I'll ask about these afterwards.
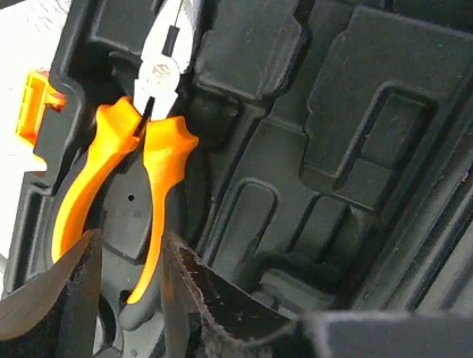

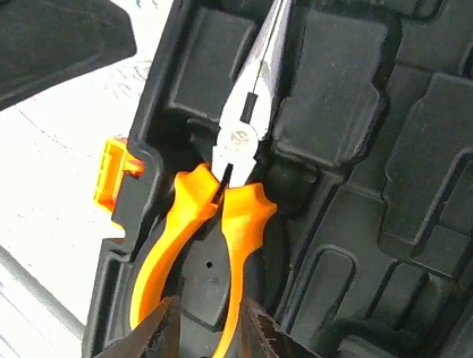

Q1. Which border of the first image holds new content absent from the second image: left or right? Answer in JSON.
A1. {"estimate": "right"}

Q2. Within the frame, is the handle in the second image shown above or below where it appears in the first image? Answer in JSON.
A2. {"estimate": "below"}

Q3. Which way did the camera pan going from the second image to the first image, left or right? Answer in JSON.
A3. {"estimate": "right"}

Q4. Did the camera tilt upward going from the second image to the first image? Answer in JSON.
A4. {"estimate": "no"}

